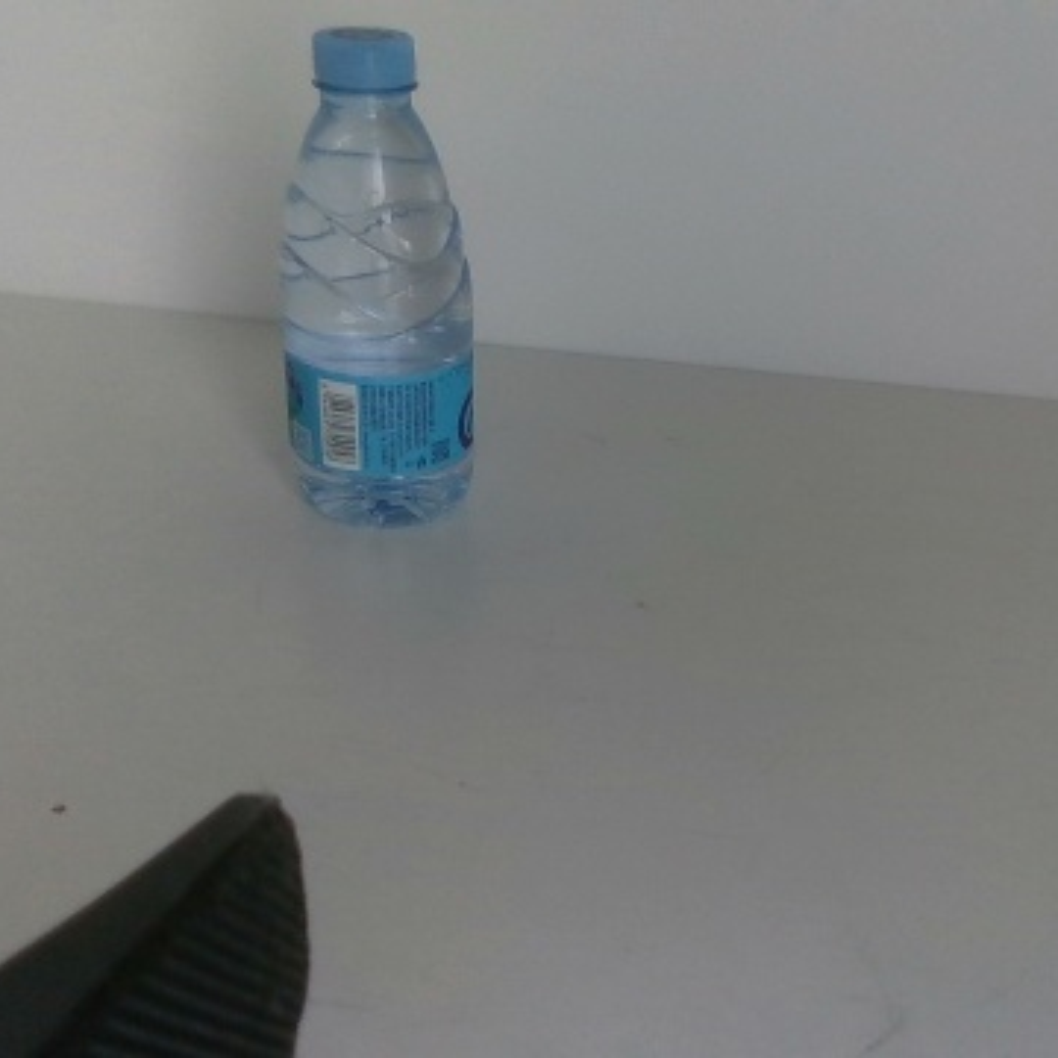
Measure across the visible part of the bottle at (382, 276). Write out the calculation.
Actual span ≈ 6.4 cm
Edges: (284, 281), (469, 272)
Span in pixels = sqrt((469 - 284)^2 + (281 - 272)^2) = 185 px
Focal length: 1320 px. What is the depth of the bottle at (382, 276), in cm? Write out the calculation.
Depth = focal length * actual span / span in pixels = 1320 * 6.4 / 185 = 45.7 cm
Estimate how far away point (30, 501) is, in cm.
49.4
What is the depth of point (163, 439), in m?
0.548
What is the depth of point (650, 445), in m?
0.579
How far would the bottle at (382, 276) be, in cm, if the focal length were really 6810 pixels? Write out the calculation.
Depth = focal length * actual span / span in pixels = 6810 * 6.4 / 185 = 235.6 cm
